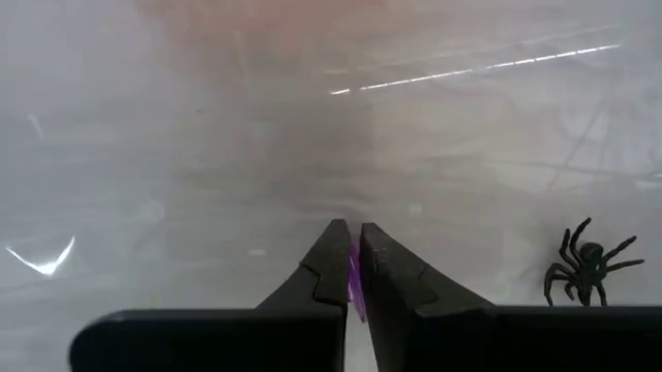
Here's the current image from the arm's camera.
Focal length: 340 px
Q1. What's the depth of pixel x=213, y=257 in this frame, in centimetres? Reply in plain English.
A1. The distance between the lens and pixel x=213, y=257 is 10.7 cm.

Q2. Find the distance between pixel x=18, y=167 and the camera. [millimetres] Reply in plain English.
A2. Looking through the camera, pixel x=18, y=167 is about 101 mm away.

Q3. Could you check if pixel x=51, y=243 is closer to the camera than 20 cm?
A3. Yep

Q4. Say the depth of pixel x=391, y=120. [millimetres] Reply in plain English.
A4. The range from the camera to pixel x=391, y=120 is 103 mm.

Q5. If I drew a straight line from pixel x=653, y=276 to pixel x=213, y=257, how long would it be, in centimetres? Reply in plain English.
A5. Pixel x=213, y=257 lies at a distance from pixel x=653, y=276 of about 14.7 cm.

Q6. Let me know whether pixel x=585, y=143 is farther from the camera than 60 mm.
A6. Yep

